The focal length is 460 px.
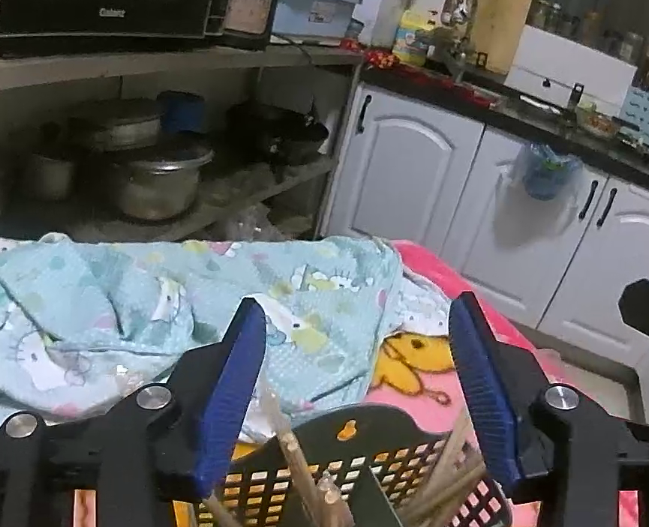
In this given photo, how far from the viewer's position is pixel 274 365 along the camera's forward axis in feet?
1.42

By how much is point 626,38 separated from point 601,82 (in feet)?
0.75

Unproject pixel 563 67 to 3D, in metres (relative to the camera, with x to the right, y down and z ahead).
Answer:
(0.939, -0.745, 1.520)

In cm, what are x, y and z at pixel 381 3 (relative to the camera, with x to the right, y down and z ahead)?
(20.2, -94.3, 148.8)

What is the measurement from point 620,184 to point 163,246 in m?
1.22

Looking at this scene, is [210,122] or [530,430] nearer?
[530,430]

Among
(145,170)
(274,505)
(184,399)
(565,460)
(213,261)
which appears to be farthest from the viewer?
(145,170)

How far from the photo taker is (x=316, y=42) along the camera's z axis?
46.79 inches

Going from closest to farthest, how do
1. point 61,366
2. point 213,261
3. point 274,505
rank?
1. point 274,505
2. point 61,366
3. point 213,261

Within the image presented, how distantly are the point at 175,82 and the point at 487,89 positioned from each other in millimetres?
1178

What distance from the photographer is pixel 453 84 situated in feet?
4.35

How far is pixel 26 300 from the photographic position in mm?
372

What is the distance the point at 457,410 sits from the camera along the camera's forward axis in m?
0.46

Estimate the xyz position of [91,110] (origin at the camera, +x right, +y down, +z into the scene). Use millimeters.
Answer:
(-491, -301, 837)

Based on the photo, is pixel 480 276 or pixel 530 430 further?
pixel 480 276

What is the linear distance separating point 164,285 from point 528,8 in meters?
1.73

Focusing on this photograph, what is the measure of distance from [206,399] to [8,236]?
824mm

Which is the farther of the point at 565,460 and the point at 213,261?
the point at 213,261

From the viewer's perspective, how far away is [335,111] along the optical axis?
1.42 metres

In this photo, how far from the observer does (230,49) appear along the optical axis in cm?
82.4

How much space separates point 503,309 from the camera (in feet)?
4.83

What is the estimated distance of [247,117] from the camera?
4.381 ft

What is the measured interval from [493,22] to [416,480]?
175.9 centimetres
